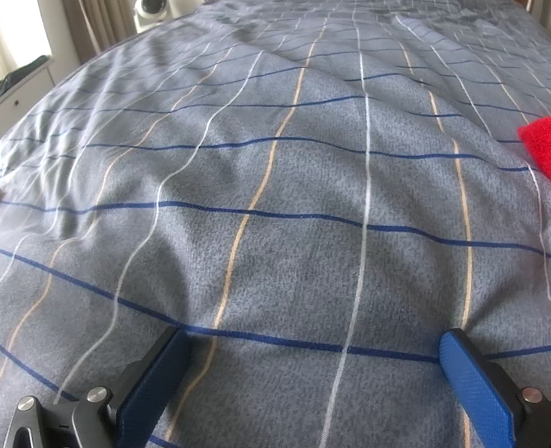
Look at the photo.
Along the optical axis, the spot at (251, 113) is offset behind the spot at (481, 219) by 3.2 inches.
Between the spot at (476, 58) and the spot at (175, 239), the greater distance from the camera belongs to the spot at (476, 58).
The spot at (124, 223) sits 5.4 inches from the camera.
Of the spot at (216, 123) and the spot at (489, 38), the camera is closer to the spot at (216, 123).
